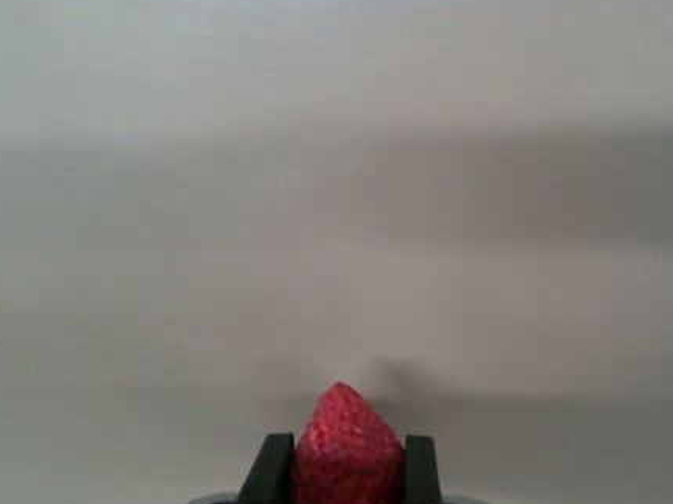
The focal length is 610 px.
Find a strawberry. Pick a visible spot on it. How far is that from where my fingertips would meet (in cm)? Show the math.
Where the fingertips would meet: at (352, 472), depth ≈ 16.4 cm
Strawberry: at (349, 469), depth ≈ 14.0 cm
Ahead = object depth - fingertip depth = 14.0 - 16.4 = -2.4 cm
Right of the fingertips ≈ 0.1 cm
Down from the fingertips ≈ -0.9 cm
Straight-line distance = sqrt(ahead^2 + right^2 + down^2) = sqrt((-2.4)^2 + 0.1^2 + (-0.9)^2) = 2.6 cm
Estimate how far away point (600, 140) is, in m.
0.155
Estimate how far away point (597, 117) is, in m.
0.153
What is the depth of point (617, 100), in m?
0.152
